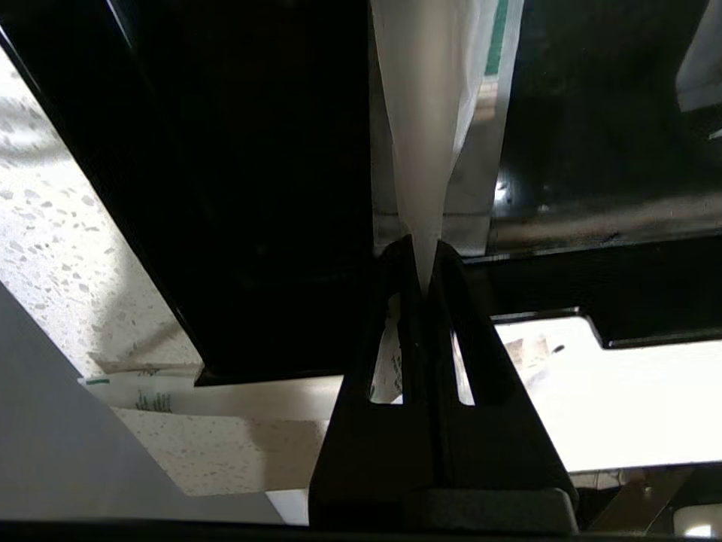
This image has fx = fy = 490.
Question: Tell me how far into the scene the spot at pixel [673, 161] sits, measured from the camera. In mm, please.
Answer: roughly 149 mm

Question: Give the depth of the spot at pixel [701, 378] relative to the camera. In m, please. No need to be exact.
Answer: roughly 0.22 m

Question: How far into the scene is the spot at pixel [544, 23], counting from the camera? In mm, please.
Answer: roughly 131 mm

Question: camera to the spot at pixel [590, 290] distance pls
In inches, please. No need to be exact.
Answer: roughly 6 in

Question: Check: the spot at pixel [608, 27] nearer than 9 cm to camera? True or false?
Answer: false

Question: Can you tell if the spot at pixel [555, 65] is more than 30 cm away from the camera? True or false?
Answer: false

